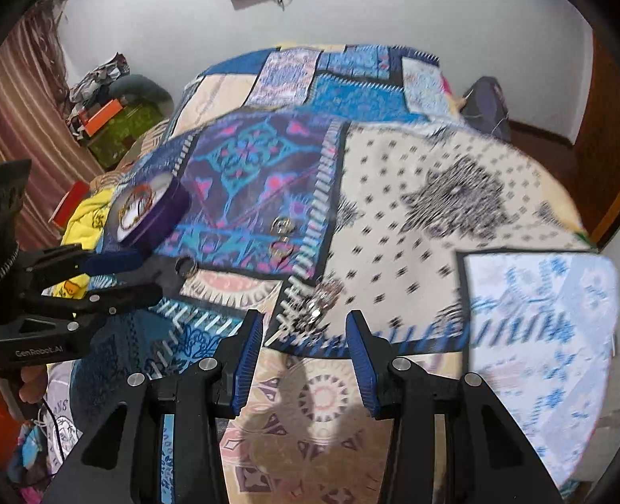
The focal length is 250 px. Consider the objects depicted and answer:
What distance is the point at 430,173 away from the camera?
204mm

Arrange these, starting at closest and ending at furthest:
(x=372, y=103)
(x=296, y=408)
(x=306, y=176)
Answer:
(x=296, y=408) < (x=306, y=176) < (x=372, y=103)

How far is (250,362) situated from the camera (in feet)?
0.29

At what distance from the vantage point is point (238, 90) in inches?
21.37

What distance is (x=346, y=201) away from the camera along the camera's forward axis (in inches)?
8.43

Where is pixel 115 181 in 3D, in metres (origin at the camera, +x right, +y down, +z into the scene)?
(-0.780, -0.292, 0.732)

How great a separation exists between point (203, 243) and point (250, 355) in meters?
0.15

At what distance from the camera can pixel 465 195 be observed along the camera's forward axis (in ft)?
0.49

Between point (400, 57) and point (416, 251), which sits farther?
point (400, 57)

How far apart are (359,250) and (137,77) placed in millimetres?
1808

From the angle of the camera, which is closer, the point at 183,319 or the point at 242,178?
the point at 183,319

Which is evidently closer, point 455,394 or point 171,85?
point 455,394

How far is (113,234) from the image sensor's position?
0.657 ft

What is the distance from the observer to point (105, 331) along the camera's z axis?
159 millimetres

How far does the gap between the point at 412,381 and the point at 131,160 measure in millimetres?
1291

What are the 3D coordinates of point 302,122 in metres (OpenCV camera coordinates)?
(-0.009, -0.160, 0.274)

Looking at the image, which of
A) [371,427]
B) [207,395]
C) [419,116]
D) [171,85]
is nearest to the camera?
[207,395]

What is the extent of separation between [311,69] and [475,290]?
0.66 meters

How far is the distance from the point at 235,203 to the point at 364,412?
208mm

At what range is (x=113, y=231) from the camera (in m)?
0.21

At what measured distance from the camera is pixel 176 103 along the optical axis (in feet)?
4.43

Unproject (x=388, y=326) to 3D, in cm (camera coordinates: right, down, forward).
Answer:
(4.2, 3.9, 12.2)

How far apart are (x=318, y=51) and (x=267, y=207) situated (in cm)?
64.8
